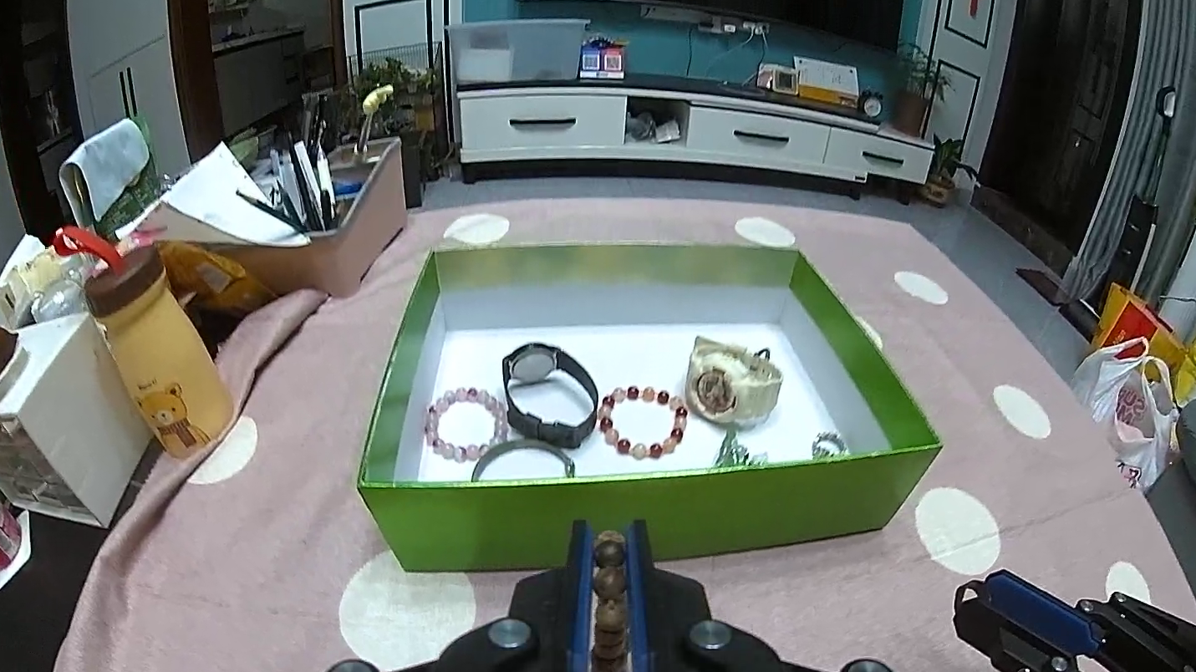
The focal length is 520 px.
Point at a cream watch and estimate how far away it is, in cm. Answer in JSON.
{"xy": [727, 379], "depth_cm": 30.4}
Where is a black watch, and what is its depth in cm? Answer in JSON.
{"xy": [547, 393], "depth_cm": 33.9}
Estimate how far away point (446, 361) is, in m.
0.356
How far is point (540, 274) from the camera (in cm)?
35.8
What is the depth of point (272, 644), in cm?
19.9
